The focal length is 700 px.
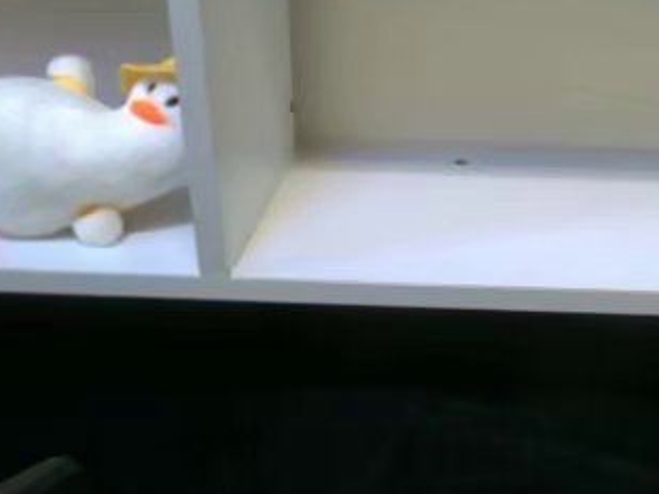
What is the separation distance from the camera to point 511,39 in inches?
17.51

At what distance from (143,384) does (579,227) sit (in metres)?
0.253

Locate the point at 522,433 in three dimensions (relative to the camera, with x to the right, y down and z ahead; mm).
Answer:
(98, 94, 339)

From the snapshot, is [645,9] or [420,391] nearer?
[420,391]

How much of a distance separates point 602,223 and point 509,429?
4.80 inches

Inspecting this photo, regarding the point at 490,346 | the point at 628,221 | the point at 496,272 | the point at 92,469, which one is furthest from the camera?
the point at 490,346

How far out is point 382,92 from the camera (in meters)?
0.473

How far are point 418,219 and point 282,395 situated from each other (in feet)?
0.392

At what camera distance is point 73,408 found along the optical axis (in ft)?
1.249

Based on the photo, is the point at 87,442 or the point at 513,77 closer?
the point at 87,442

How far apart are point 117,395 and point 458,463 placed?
18.6cm

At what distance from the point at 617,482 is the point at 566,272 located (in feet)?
0.330

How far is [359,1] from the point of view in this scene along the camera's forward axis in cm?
44.8

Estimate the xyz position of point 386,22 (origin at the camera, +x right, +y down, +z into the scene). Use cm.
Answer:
(3.8, -14.5, 45.2)

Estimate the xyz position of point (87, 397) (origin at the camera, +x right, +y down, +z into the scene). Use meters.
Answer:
(-0.127, 0.080, 0.387)

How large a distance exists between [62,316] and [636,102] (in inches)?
15.81

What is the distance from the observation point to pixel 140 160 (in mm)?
344

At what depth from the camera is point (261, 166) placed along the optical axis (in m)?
0.379

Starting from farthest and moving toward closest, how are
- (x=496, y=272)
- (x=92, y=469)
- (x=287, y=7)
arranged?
(x=287, y=7), (x=92, y=469), (x=496, y=272)

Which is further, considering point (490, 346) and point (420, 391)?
point (490, 346)

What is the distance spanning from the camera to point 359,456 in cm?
33.2

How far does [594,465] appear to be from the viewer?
0.316 m

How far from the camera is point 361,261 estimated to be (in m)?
0.329
